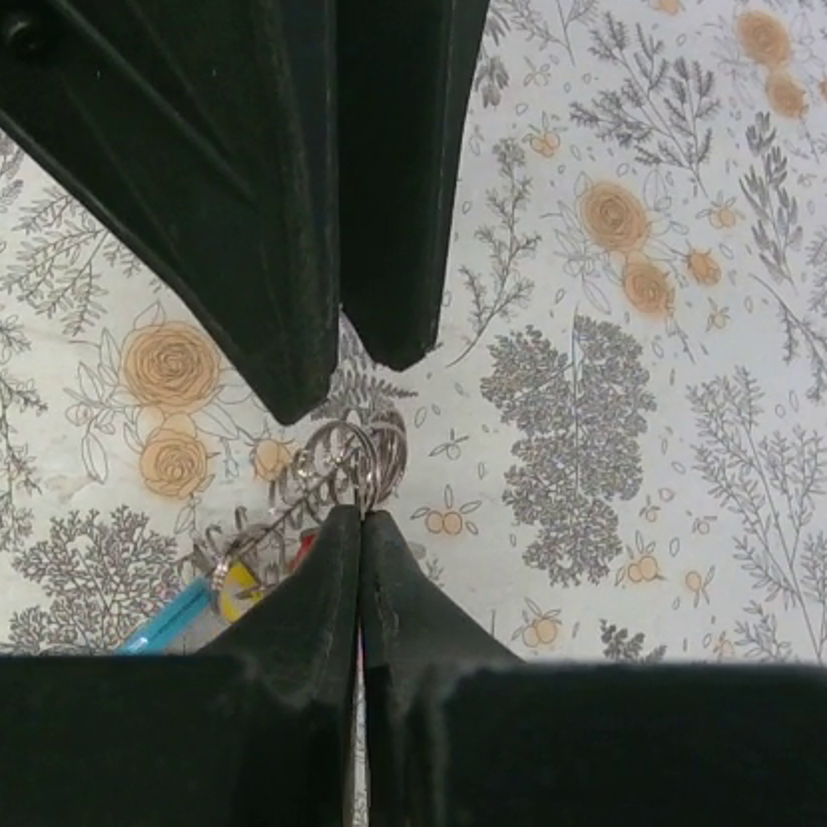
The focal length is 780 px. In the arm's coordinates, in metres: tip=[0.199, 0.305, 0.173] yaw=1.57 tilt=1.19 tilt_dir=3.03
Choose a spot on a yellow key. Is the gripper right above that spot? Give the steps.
Yellow key: at (236, 584)
Where the gripper would land: (258, 604)
Error right in the image ≈ -0.009 m
Error up in the image ≈ 0.007 m
Image right, in the arm's axes = (cos(yaw), sin(yaw)) = (cos(1.57), sin(1.57)) = (0.001, 1.000)
Image up, in the arm's axes = (-sin(yaw), cos(yaw)) = (-1.000, 0.001)
Move = error right × image right + error up × image up = -0.009 × (0.001, 1.000) + 0.007 × (-1.000, 0.001) = (-0.007, -0.009) m
Target = tip + move = (0.199, 0.305) + (-0.007, -0.009) = (0.192, 0.296) m
Distance to move = √((-0.007)² + (-0.009)²) = 0.011 m
Lined up (within 0.02 m)? 0.011 < 0.02, so yes
